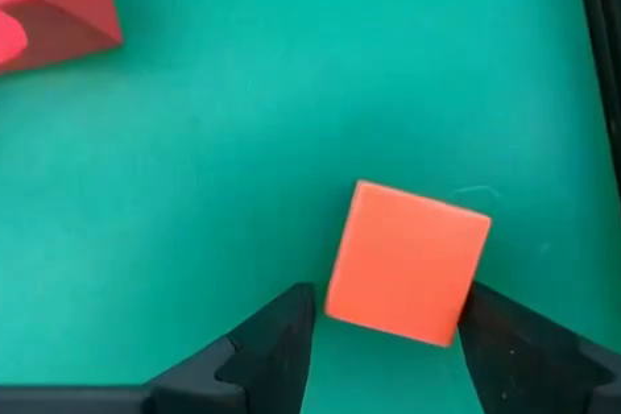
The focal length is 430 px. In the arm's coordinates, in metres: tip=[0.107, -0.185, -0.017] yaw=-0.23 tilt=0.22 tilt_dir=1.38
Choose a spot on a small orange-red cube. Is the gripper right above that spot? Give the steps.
Small orange-red cube: at (409, 260)
Where the gripper would land: (383, 298)
Offset right in the image ~ 0.004 m
Offset up in the image ~ 0.014 m
Image right, in the arm's axes = (cos(yaw), sin(yaw)) = (cos(-0.23), sin(-0.23)) = (0.974, -0.228)
Image up, in the arm's axes = (-sin(yaw), cos(yaw)) = (0.228, 0.974)
Move = offset right * image right + offset up * image up = 0.004 * (0.974, -0.228) + 0.014 * (0.228, 0.974) = (0.007, 0.013) m
Target = tip + move = (0.107, -0.185) + (0.007, 0.013) = (0.114, -0.172) m
Length of the move = sqrt(0.007**2 + 0.013**2) = 0.015 m
Lined up (within 0.02 m)? 0.015 < 0.02, so yes
